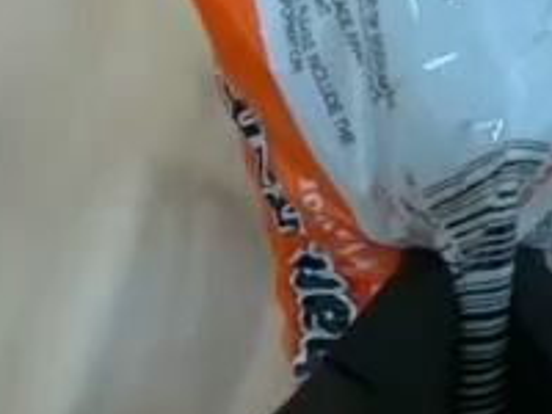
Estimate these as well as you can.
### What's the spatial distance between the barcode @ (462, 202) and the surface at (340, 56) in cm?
2.4

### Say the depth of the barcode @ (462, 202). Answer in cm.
10.1

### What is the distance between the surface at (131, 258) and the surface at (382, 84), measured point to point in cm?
14.4

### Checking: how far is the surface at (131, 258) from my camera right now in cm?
23.9

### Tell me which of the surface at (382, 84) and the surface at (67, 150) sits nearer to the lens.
surface at (382, 84)

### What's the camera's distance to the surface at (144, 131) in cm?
24.6

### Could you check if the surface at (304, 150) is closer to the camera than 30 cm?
Yep

